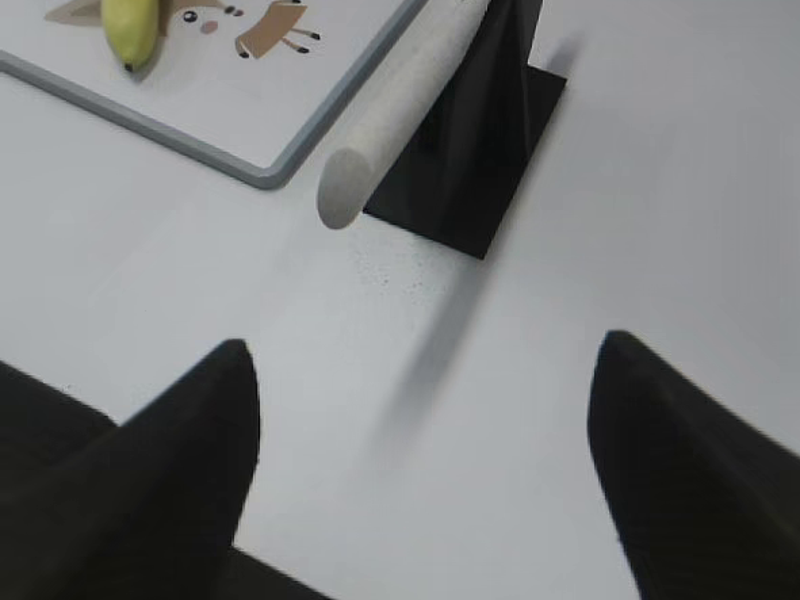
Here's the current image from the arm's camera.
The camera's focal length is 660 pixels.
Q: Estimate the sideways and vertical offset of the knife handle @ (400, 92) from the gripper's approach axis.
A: left 0.8 cm and up 2.4 cm
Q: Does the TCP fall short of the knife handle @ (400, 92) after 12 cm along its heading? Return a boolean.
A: true
